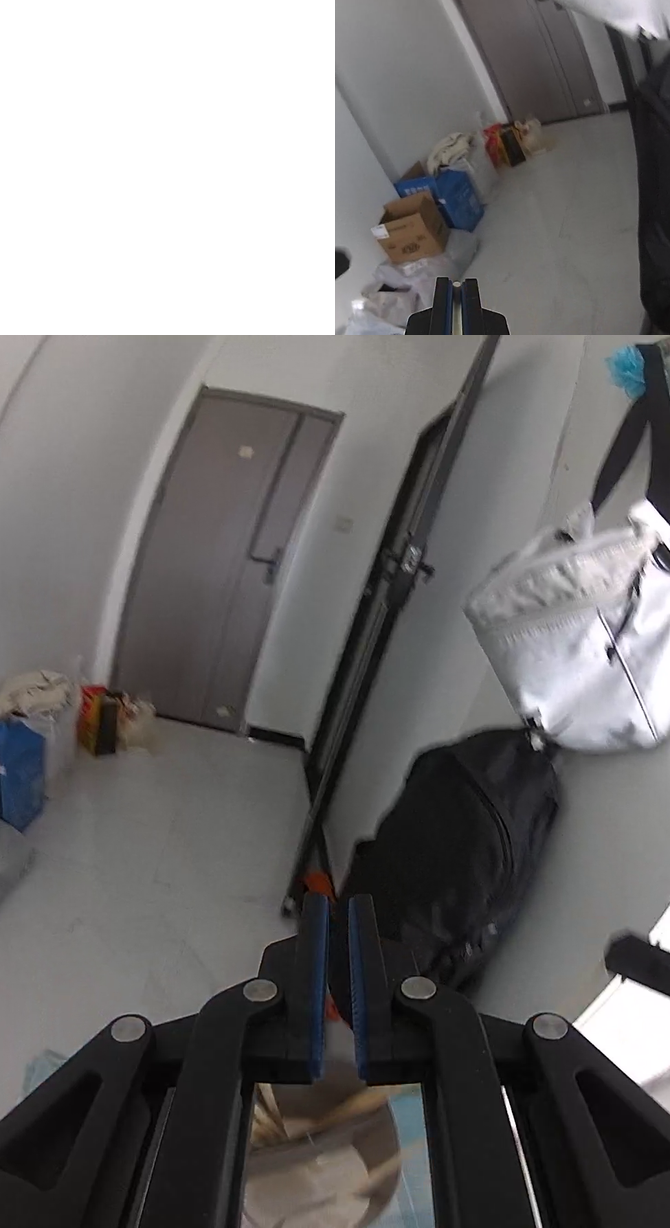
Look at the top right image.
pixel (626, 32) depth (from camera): 0.27 m
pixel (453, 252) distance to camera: 1.21 m
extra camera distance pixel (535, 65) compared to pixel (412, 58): 0.60 m
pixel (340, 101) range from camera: 1.18 m
